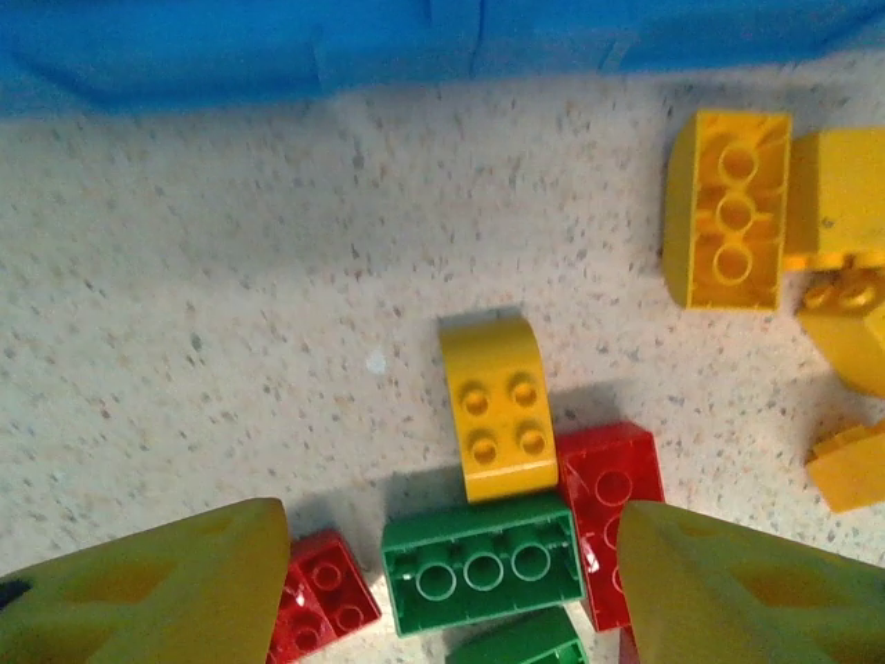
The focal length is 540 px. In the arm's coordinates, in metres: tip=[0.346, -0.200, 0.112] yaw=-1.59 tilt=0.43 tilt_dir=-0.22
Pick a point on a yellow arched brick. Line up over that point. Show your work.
Yellow arched brick: pixel (495, 415)
Where the gripper would land: (425, 413)
Error right in the image ≈ 0.022 m
Error up in the image ≈ 0.002 m
Image right, in the arm's axes = (cos(yaw), sin(yaw)) = (cos(-1.59), sin(-1.59)) = (-0.019, -1.000)
Image up, in the arm's axes = (-sin(yaw), cos(yaw)) = (1.000, -0.019)
Move = error right × image right + error up × image up = 0.022 × (-0.019, -1.000) + 0.002 × (1.000, -0.019) = (0.002, -0.022) m
Goal = tip + move = (0.346, -0.200) + (0.002, -0.022) = (0.348, -0.222) m
Length of the move = √(0.002² + (-0.022)²) = 0.022 m
Lined up before moving (within 0.02 m)? 0.022 ≥ 0.02, so no
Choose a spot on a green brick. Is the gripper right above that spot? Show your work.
Green brick: pixel (481, 565)
Where the gripper would land: (425, 413)
Error right in the image ≈ 0.018 m
Error up in the image ≈ -0.050 m
Image right, in the arm's axes = (cos(yaw), sin(yaw)) = (cos(-1.59), sin(-1.59)) = (-0.019, -1.000)
Image up, in the arm's axes = (-sin(yaw), cos(yaw)) = (1.000, -0.019)
Move = error right × image right + error up × image up = 0.018 × (-0.019, -1.000) + (-0.050) × (1.000, -0.019) = (-0.050, -0.017) m
Goal = tip + move = (0.346, -0.200) + (-0.050, -0.017) = (0.296, -0.217) m
Length of the move = √((-0.050)² + (-0.017)²) = 0.053 m
Lined up (within 0.02 m)? 0.053 ≥ 0.02, so no
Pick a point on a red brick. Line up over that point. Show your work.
Red brick: pixel (609, 505)
Where the gripper would land: (425, 413)
Error right in the image ≈ 0.061 m
Error up in the image ≈ -0.028 m
Image right, in the arm's axes = (cos(yaw), sin(yaw)) = (cos(-1.59), sin(-1.59)) = (-0.019, -1.000)
Image up, in the arm's axes = (-sin(yaw), cos(yaw)) = (1.000, -0.019)
Move = error right × image right + error up × image up = 0.061 × (-0.019, -1.000) + (-0.028) × (1.000, -0.019) = (-0.029, -0.060) m
Goal = tip + move = (0.346, -0.200) + (-0.029, -0.060) = (0.317, -0.260) m
Length of the move = √((-0.029)² + (-0.060)²) = 0.067 m
Lined up before moving (within 0.02 m)? 0.067 ≥ 0.02, so no
